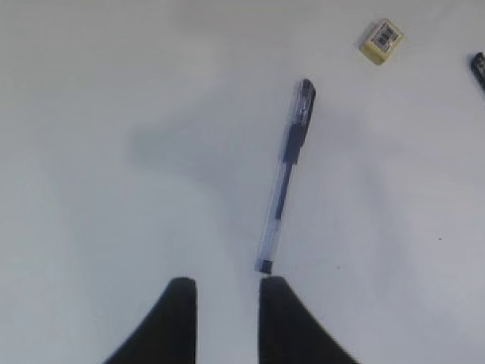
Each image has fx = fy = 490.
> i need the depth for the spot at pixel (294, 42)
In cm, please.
38.4 cm
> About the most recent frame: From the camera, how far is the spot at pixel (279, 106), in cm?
36.8 cm
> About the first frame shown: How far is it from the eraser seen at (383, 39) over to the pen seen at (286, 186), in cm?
14.8 cm
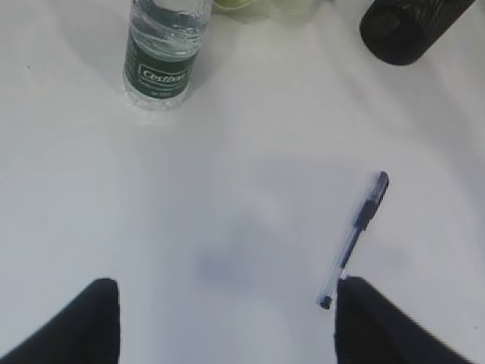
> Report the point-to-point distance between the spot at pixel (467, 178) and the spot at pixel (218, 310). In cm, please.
29.8 cm
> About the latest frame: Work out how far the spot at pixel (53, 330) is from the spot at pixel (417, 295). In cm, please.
41.1 cm
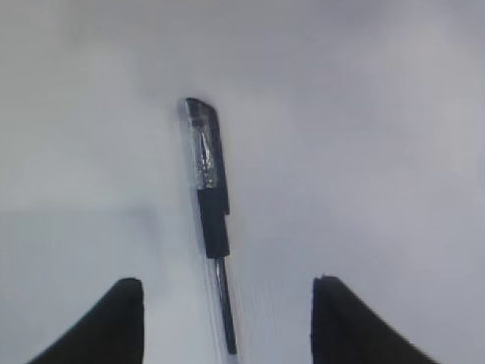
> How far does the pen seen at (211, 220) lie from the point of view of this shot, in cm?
20.0 cm
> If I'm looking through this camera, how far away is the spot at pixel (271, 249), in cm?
21.0 cm
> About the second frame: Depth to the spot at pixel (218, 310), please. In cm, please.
38.8 cm
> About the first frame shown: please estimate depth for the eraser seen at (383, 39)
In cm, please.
39.7 cm
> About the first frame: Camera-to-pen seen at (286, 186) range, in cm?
35.3 cm
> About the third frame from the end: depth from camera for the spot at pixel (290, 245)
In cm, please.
34.8 cm
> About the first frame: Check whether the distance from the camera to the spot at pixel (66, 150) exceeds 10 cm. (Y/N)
Y
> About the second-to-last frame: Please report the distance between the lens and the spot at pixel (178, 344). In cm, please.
37.0 cm
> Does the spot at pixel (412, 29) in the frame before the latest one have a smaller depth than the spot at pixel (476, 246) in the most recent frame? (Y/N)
N
